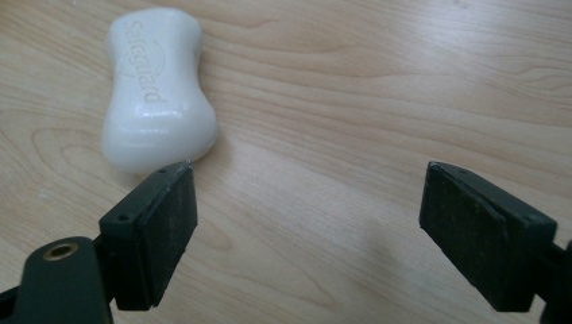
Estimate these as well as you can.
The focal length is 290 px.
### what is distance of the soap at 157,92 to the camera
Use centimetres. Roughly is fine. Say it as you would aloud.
Thirteen centimetres.

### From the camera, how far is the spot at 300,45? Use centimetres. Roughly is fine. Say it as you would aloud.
Eighteen centimetres.

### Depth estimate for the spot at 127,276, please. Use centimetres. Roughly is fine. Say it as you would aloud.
Six centimetres.

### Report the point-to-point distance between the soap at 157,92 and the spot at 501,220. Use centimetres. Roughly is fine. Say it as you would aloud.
Thirteen centimetres.

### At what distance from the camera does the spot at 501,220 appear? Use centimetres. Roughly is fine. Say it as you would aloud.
Six centimetres.

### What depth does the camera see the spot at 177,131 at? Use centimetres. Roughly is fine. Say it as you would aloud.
Twelve centimetres.

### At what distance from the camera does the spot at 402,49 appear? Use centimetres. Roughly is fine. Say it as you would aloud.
Seventeen centimetres.

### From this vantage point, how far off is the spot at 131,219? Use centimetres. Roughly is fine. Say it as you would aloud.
Six centimetres.

